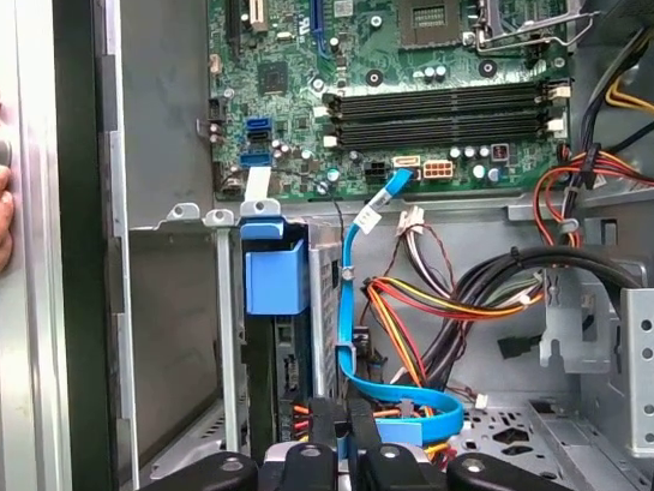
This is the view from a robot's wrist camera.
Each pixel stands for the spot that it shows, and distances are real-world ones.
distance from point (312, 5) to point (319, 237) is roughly 18.8 centimetres
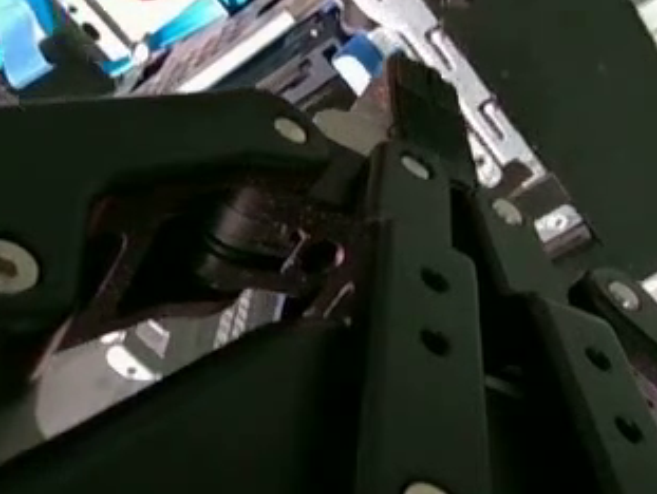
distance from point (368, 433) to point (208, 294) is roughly 4.6 centimetres
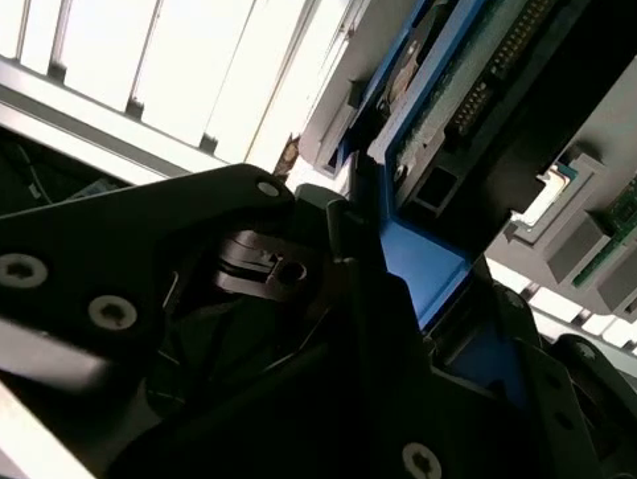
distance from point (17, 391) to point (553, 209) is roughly 24.6 centimetres
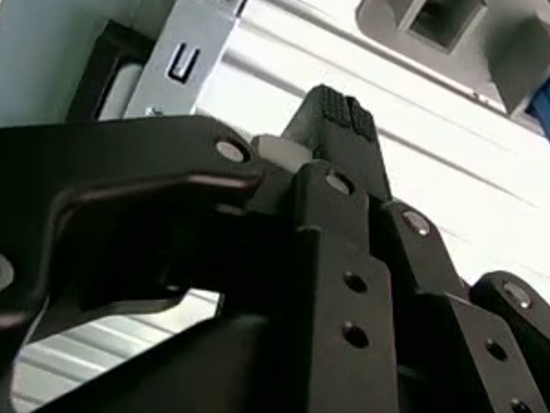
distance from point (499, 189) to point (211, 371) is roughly 36.1 centimetres
